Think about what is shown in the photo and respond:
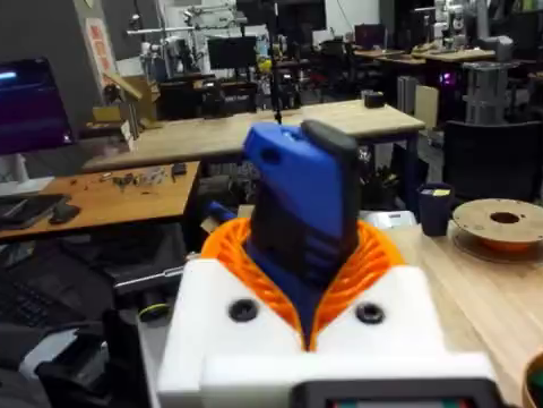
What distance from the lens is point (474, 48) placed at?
423.2 centimetres

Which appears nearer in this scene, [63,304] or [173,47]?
[63,304]

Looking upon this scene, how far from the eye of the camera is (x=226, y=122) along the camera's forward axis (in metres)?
3.02

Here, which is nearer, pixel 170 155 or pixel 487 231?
pixel 487 231

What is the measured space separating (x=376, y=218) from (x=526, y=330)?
467 mm

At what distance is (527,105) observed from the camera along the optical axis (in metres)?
3.78

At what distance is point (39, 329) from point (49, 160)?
2.21 metres

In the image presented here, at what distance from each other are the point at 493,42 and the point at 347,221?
4310 mm

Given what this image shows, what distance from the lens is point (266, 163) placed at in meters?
0.16

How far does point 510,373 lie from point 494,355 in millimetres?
34

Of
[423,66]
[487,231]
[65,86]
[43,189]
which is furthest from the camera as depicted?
[423,66]

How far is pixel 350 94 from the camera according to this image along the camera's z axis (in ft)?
16.83

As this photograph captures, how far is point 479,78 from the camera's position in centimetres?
352.3

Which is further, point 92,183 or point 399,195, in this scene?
point 399,195

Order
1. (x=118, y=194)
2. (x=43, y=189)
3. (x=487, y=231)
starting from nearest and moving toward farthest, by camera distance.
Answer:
(x=487, y=231) → (x=118, y=194) → (x=43, y=189)

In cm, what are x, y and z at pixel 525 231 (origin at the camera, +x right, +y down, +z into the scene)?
(50.3, 5.5, 79.1)

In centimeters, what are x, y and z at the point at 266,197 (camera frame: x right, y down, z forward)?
(-0.2, -0.3, 16.8)

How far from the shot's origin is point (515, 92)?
3806 millimetres

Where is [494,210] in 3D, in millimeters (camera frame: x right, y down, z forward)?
(493, 14, 885)

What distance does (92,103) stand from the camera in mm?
3294

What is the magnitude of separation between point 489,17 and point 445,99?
3.085 feet

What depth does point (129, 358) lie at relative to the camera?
324 millimetres

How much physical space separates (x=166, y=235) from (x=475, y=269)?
1172 mm
